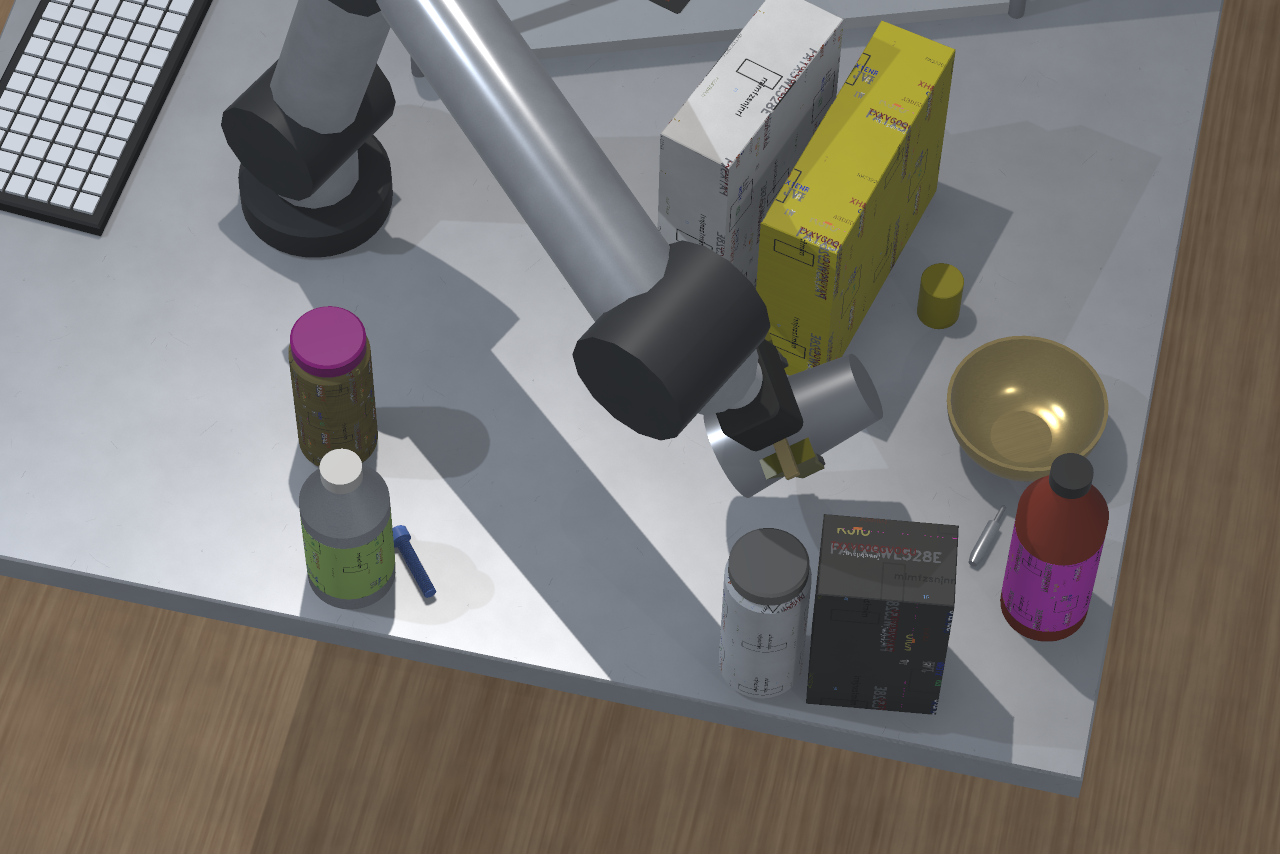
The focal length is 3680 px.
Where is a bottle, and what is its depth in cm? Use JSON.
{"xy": [1055, 552], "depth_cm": 259.5}
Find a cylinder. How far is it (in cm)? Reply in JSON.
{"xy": [940, 296], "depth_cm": 281.4}
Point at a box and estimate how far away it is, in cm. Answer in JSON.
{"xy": [854, 196], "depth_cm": 269.4}
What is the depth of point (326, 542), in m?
2.632
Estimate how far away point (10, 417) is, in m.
2.795
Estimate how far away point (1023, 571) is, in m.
2.638
